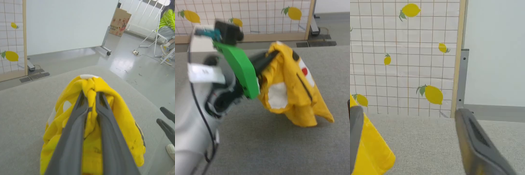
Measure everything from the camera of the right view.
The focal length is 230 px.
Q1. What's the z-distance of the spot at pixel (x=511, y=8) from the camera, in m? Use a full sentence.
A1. The spot at pixel (x=511, y=8) sits 1.080 m from the camera.

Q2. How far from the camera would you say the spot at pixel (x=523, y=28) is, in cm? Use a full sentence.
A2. In this image, the depth of the spot at pixel (x=523, y=28) is roughly 111.4 cm.

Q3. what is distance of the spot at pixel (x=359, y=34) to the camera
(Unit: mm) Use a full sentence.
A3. In camera coordinates, the spot at pixel (x=359, y=34) has a depth of 935 mm.

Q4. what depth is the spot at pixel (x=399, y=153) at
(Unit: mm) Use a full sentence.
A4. From where the picture was taken, the spot at pixel (x=399, y=153) is about 383 mm away.

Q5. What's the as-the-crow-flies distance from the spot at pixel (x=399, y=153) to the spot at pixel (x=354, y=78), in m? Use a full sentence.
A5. The spot at pixel (x=354, y=78) lies at a distance from the spot at pixel (x=399, y=153) of about 0.714 m.

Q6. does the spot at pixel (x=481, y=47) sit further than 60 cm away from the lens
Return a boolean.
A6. True

